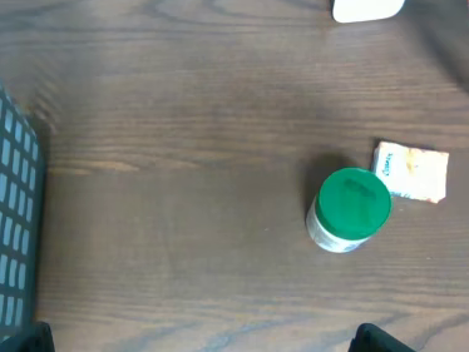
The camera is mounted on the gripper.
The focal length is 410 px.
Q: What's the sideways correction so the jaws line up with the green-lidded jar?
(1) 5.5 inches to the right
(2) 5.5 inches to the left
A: 1
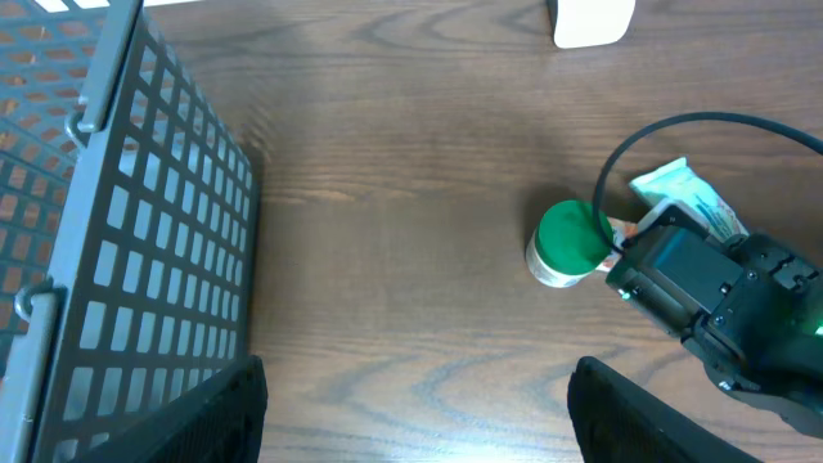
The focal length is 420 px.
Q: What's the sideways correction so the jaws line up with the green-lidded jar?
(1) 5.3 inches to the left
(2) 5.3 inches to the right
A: 2
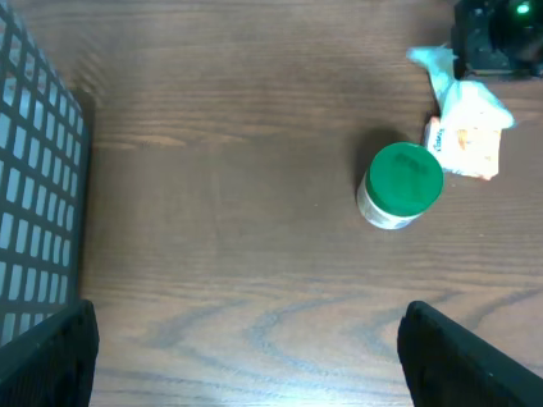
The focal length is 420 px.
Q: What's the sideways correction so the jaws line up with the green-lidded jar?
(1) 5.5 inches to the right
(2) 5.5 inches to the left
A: 1
